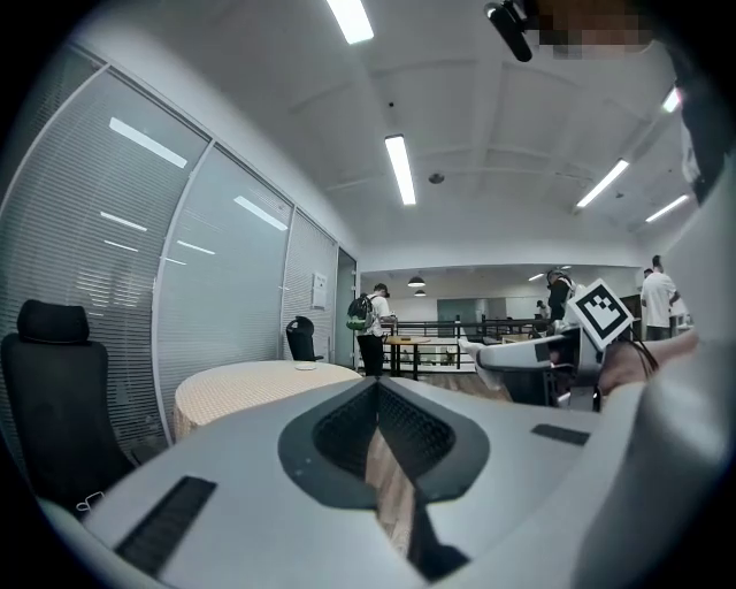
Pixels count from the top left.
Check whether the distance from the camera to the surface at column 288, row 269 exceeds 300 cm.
No
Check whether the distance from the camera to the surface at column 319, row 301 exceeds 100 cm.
Yes
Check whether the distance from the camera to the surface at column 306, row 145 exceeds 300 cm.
No
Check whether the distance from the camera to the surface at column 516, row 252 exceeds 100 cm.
Yes
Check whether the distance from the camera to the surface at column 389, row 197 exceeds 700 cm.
No
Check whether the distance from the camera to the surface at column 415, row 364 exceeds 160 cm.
Yes
